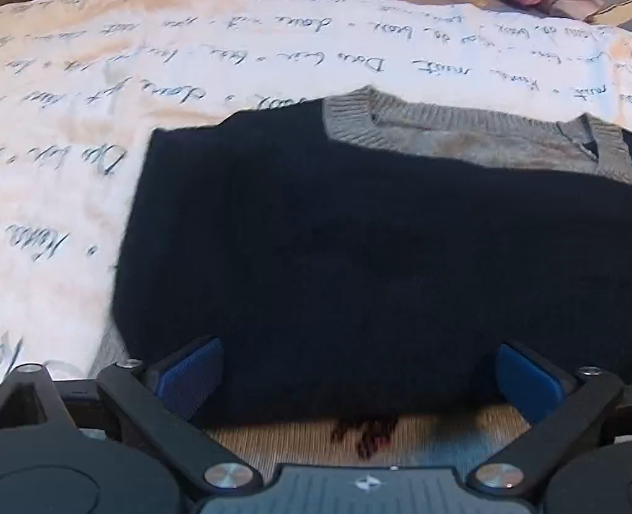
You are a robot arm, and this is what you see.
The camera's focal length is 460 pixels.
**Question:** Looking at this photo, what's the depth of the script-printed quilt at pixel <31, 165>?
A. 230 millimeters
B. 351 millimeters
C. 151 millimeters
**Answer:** A. 230 millimeters

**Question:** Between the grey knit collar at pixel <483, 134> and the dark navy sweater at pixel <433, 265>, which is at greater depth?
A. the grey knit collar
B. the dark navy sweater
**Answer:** A. the grey knit collar

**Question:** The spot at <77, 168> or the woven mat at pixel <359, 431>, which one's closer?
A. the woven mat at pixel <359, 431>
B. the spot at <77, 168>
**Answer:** A. the woven mat at pixel <359, 431>

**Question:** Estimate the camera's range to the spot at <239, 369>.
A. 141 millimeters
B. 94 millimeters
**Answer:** A. 141 millimeters

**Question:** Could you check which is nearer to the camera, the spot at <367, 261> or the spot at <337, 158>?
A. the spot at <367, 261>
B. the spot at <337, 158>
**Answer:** A. the spot at <367, 261>

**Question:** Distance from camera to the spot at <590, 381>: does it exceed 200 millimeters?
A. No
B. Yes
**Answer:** A. No

